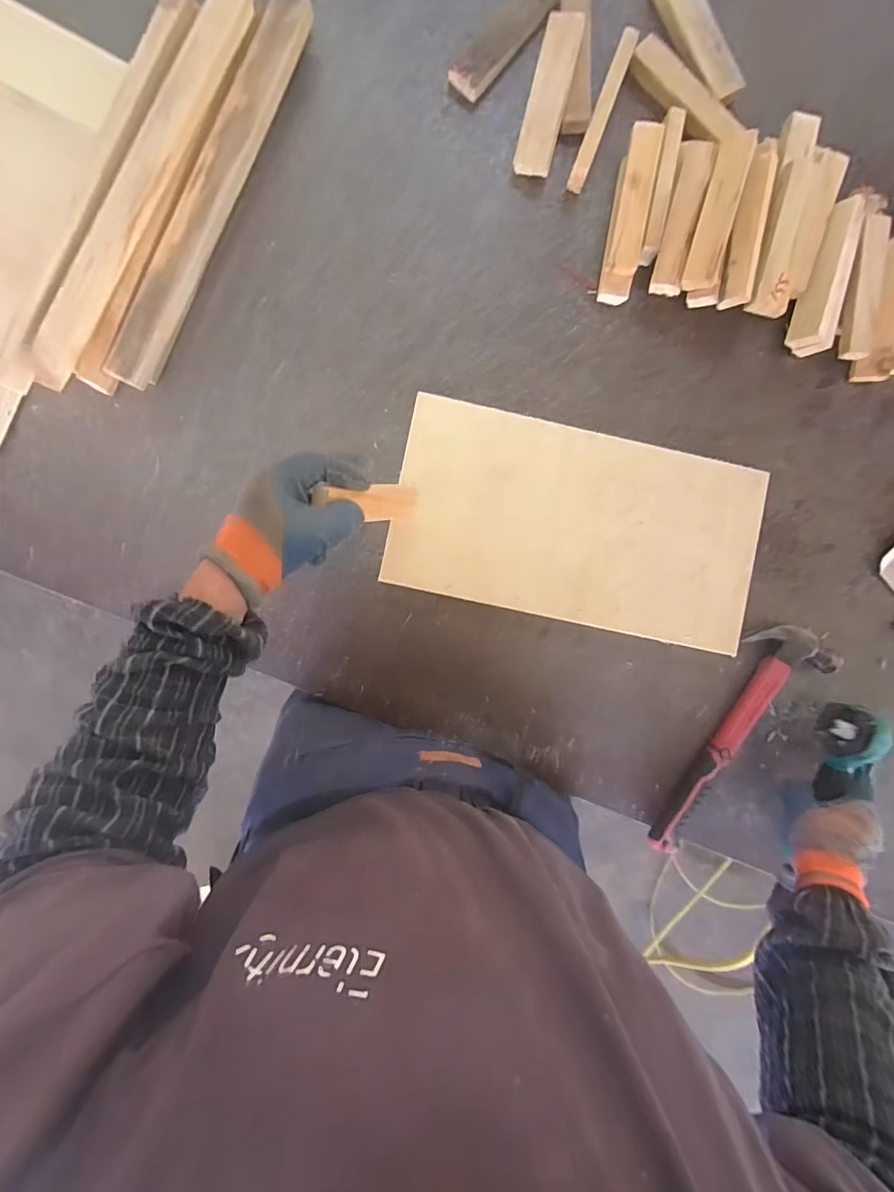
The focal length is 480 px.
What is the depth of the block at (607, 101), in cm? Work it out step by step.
Endpoints: (633, 27), (572, 194)
Actual span ≈ 20.0 cm
Span in pixels = sqrt((633 - 572)^2 + (194 - 27)^2) = 178 px
Distance = focal length * actual span / span in pixels = 480 * 20.0 / 178 = 53.9 cm
